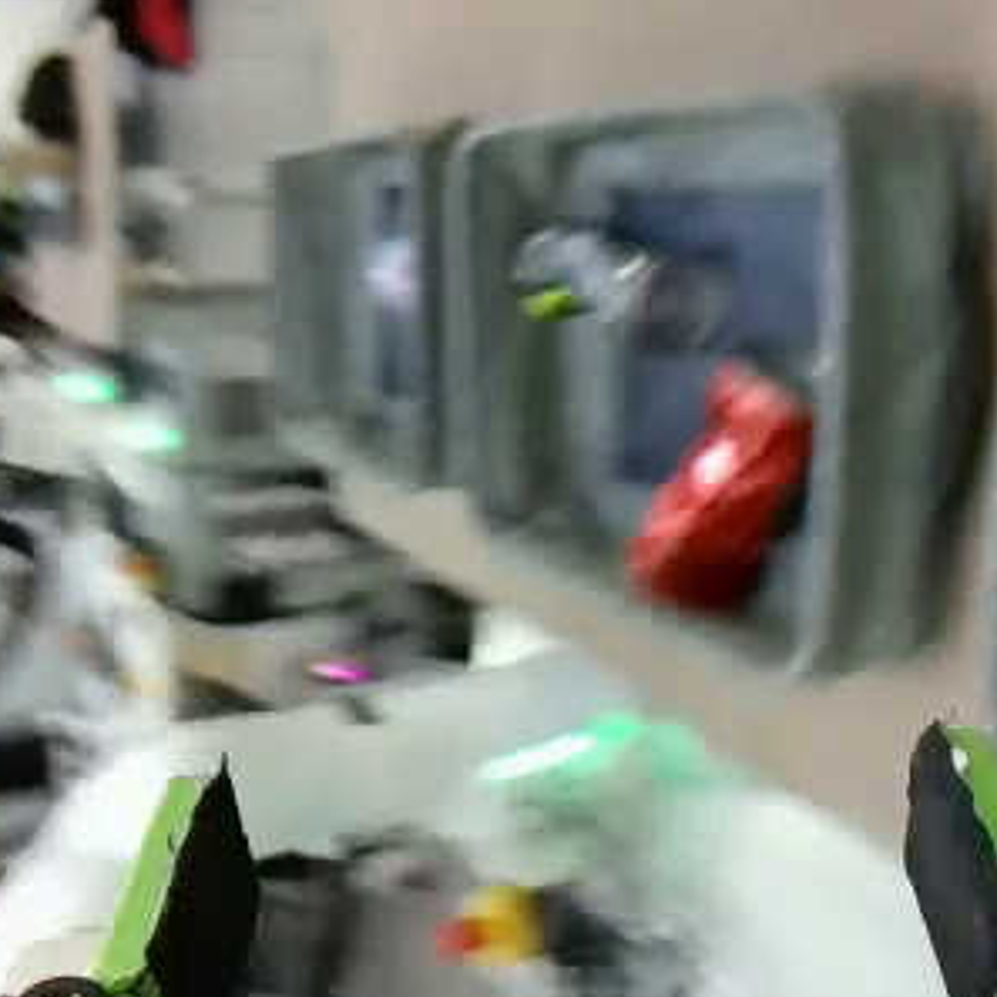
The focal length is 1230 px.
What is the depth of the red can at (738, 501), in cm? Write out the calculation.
True span ≈ 5.6 cm
Opposite edges: (676, 470), (790, 527)
Span in the image = √((790 - 676)² + (527 - 470)²) = 127 px
Distance from the camera = focal length × true span / span in the image = 1230 × 5.6 / 127 = 54.2 cm
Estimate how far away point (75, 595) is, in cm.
288.8
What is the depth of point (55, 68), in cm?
230.7
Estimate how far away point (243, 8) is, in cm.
424.5
